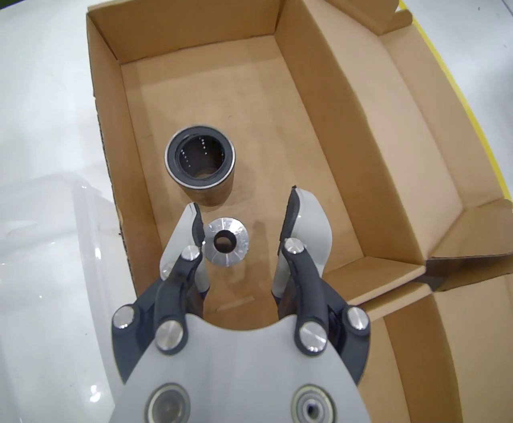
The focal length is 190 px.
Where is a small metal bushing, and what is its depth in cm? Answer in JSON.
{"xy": [200, 154], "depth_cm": 15.6}
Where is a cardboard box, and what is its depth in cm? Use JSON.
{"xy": [309, 94], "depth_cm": 21.3}
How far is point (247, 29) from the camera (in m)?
0.226
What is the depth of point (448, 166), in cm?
25.2
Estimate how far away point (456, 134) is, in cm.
25.0
